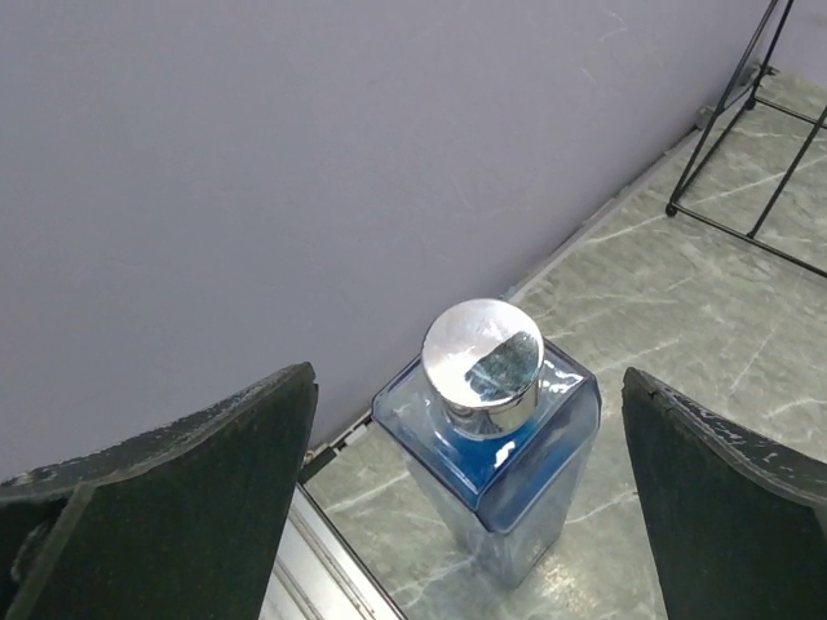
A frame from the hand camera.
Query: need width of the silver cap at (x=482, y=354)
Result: 32mm
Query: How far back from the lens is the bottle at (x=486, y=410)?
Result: 149mm
